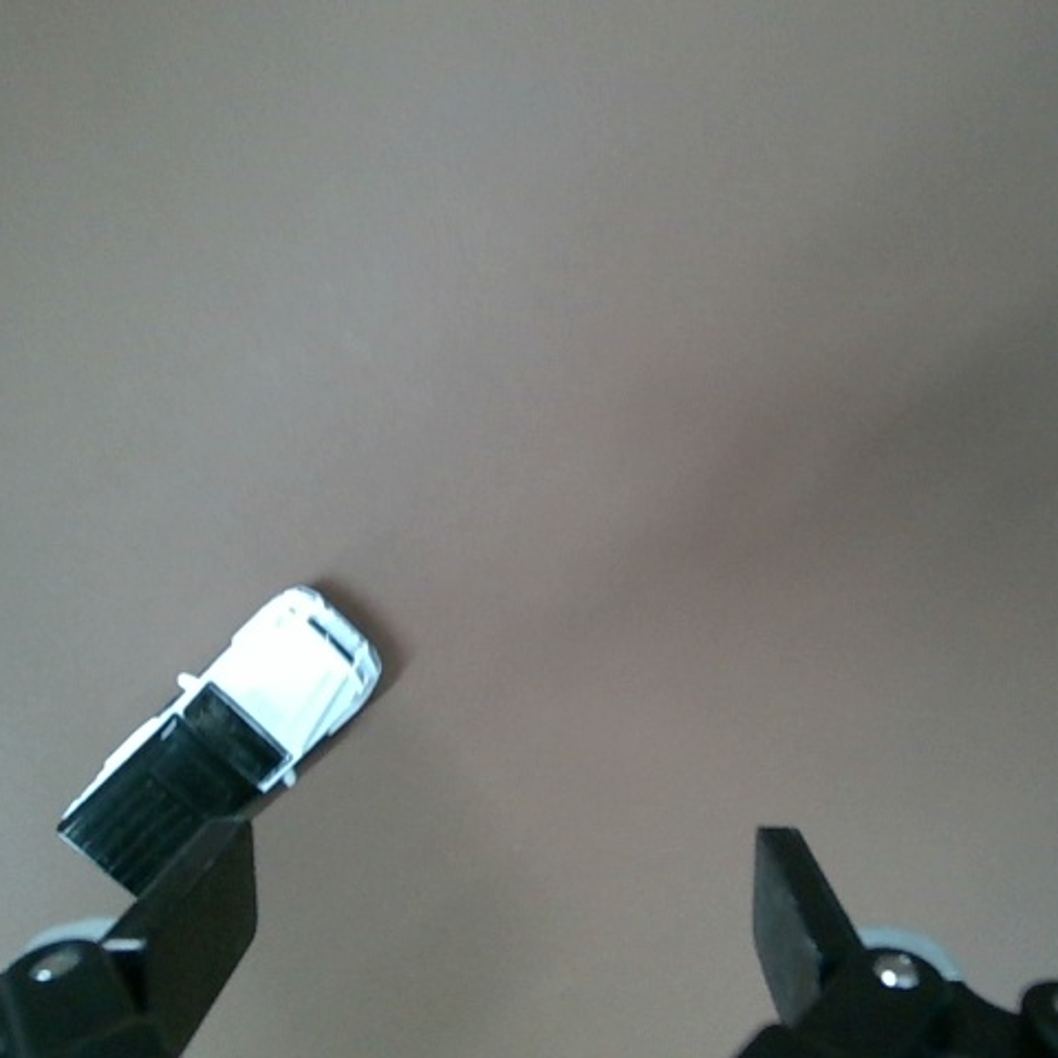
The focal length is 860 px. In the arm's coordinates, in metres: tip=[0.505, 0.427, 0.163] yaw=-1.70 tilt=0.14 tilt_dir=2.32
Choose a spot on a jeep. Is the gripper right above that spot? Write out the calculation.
Jeep: at (228, 739)
Going straight down, the gripper lands at: (574, 587)
Gap right in the image ≈ -0.121 m
Gap up in the image ≈ -0.042 m
Image right, in the arm's axes = (cos(yaw), sin(yaw)) = (cos(-1.70), sin(-1.70)) = (-0.129, -0.992)
Image up, in the arm's axes = (-sin(yaw), cos(yaw)) = (0.992, -0.129)
Move = gap right · image right + gap up · image up = -0.121 · (-0.129, -0.992) + (-0.042) · (0.992, -0.129) = (-0.026, 0.125) m
New position = tip + move = (0.505, 0.427) + (-0.026, 0.125) = (0.479, 0.552) m
Distance to move = √((-0.026)² + 0.125²) = 0.128 m
Lined up (within 0.02 m)? 0.128 ≥ 0.02, so no
